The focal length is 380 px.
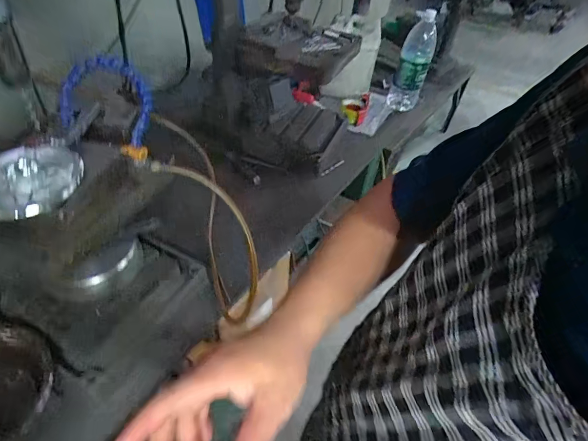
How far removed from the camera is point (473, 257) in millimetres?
255

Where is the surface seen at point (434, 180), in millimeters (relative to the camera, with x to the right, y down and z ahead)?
(134, -39, 374)

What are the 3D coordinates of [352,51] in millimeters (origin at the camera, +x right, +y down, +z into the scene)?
(145, -426, 962)

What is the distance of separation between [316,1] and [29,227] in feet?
4.455

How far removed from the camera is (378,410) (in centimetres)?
28.9

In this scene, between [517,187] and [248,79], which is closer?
[517,187]

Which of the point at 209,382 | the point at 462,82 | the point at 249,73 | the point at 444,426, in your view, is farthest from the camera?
the point at 462,82

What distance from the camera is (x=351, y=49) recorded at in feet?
3.110

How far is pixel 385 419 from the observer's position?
0.280m

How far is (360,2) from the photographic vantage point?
4.381ft

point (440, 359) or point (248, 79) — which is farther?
point (248, 79)

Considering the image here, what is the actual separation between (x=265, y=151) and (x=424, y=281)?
831mm

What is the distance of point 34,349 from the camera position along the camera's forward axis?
61.5 cm

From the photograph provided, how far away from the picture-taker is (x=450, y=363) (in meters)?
0.233

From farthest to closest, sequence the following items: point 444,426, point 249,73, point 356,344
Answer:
point 249,73 > point 356,344 > point 444,426

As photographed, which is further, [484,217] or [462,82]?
[462,82]

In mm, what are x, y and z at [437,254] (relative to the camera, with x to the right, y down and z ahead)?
(106, 25, 288)

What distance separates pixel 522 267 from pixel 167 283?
0.640 metres

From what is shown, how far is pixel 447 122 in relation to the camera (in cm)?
239.6

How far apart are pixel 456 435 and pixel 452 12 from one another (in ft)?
6.574

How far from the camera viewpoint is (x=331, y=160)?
3.623 ft

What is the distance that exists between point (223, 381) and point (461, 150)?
28.9 centimetres

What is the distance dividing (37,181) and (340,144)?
0.836m
